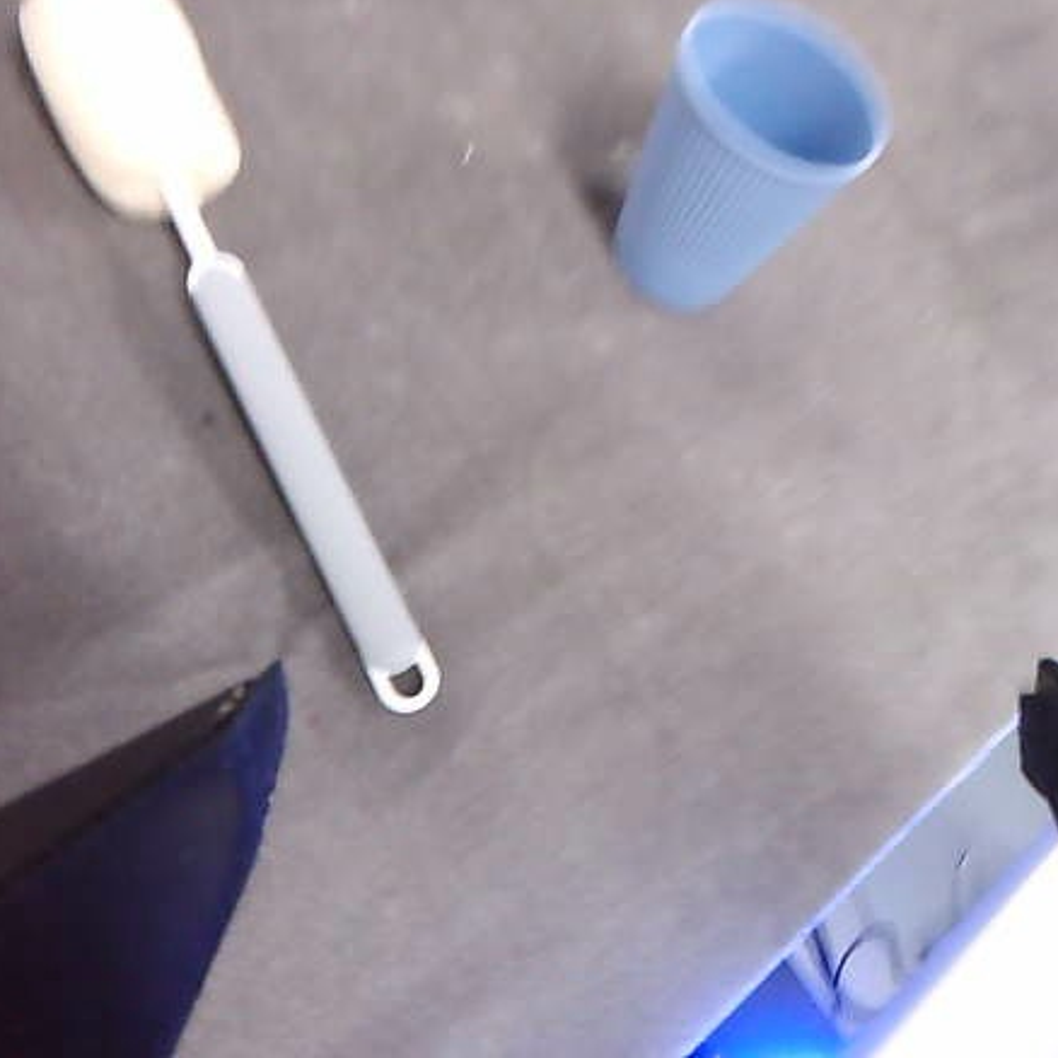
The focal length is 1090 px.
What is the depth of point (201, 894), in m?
0.095
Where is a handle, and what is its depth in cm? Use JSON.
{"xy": [392, 648], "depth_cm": 34.5}
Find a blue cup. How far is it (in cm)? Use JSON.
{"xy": [769, 117], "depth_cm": 42.2}
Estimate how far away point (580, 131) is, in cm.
49.0
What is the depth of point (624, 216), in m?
0.444
